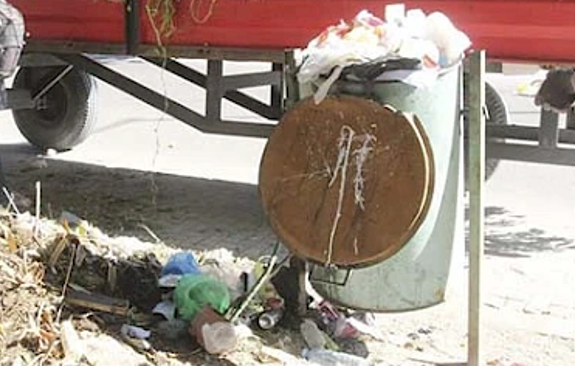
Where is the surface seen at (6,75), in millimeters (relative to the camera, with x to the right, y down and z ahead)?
(-1831, -704, 6161)

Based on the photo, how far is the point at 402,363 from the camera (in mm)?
4188

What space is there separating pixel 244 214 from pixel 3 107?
5.91 ft

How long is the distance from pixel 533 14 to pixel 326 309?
1968 mm

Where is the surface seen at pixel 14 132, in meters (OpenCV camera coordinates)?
(-2.79, -0.52, 9.66)

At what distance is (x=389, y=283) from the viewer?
3.92m

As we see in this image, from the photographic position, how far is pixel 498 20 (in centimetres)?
527

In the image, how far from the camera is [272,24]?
19.1 feet

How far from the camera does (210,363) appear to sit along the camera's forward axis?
396cm

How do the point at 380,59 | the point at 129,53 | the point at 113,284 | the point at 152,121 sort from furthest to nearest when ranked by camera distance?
the point at 152,121
the point at 129,53
the point at 113,284
the point at 380,59

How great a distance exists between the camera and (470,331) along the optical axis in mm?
3989

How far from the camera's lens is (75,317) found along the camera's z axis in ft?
13.6

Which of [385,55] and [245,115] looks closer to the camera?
[385,55]

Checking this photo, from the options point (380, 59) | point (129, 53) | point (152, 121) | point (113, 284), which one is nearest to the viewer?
point (380, 59)

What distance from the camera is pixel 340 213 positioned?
3709 mm

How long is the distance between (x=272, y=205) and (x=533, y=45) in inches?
83.5

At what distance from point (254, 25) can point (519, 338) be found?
8.16ft

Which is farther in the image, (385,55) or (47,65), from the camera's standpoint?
(47,65)

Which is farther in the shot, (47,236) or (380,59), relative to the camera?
(47,236)

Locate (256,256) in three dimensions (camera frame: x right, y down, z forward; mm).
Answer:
(-186, 436, 5716)

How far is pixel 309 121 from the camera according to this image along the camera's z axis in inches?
146

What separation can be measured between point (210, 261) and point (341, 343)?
79 cm

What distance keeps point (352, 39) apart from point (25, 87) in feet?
14.8
